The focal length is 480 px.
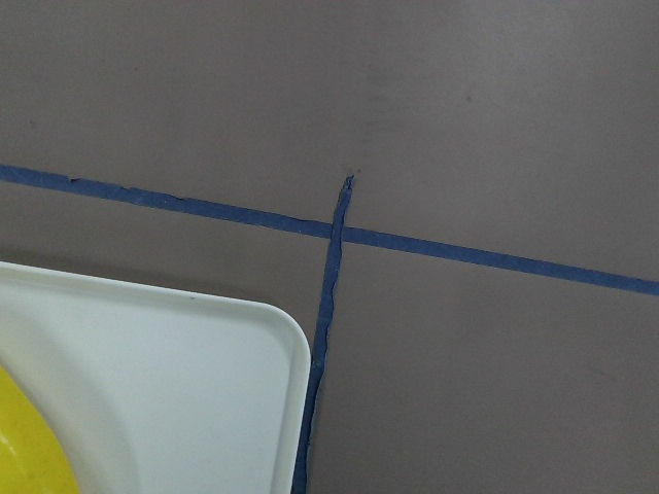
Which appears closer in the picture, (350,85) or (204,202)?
(204,202)

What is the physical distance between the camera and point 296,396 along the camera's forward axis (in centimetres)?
28.8

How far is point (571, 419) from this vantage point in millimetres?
319

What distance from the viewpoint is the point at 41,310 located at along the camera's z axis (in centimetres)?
27.8

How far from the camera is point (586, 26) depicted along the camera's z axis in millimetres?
360

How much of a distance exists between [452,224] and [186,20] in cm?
22.3

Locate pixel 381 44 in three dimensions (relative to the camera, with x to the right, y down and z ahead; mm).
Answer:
(36, -143, 333)

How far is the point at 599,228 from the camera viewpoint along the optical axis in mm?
340

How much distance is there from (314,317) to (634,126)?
27.7 cm

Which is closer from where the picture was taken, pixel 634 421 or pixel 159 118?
pixel 159 118

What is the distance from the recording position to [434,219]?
322 mm

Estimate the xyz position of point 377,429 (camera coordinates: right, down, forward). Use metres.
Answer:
(0.030, 0.113, 0.300)

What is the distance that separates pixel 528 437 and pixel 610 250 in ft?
0.469

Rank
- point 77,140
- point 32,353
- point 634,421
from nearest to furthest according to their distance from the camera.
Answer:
point 32,353 → point 77,140 → point 634,421

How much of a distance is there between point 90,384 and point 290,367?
116 mm

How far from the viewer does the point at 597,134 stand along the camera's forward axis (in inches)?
13.76

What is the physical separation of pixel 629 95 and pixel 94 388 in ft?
1.375

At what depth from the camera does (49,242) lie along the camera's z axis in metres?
0.285

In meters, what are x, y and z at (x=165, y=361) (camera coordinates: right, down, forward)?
(-0.098, 0.066, 0.284)

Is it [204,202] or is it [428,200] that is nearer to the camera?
[204,202]

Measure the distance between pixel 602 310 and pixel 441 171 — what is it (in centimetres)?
14.9

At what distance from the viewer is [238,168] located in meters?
0.307

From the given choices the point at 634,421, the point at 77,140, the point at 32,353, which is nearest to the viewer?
the point at 32,353
